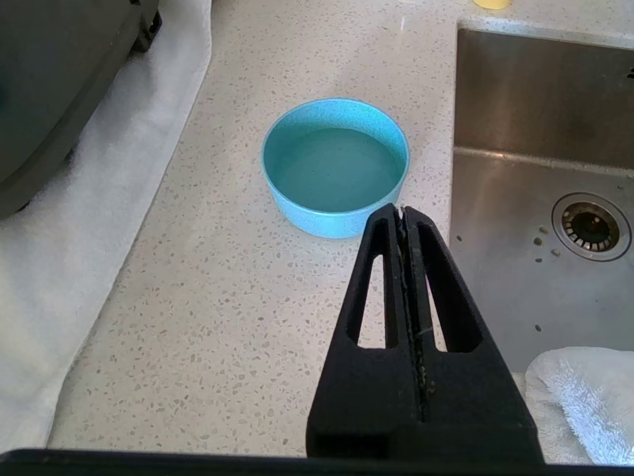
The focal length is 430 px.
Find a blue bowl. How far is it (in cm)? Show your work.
Pixel: (335, 159)
Endpoints: (282, 212), (385, 113)
Size in pixels = √((385 - 282)² + (212 - 113)²) = 143 px
Real size ≈ 11.9 cm
Distance from the camera = focal length × real size / size in pixels = 430 × 11.9 / 143 = 35.8 cm
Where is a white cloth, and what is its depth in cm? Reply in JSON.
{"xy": [28, 268], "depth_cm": 32.3}
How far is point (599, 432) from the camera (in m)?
0.242
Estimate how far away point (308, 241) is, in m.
0.348
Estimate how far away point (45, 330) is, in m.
0.302
